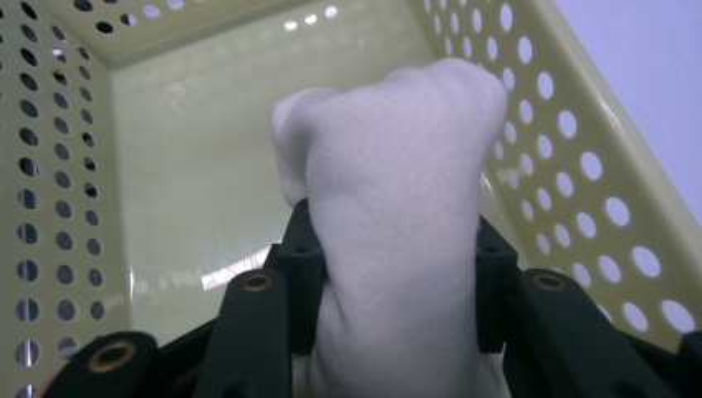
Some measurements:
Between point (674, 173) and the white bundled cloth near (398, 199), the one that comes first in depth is the white bundled cloth near (398, 199).
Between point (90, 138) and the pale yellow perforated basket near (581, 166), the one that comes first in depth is the pale yellow perforated basket near (581, 166).
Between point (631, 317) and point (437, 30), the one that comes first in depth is point (631, 317).
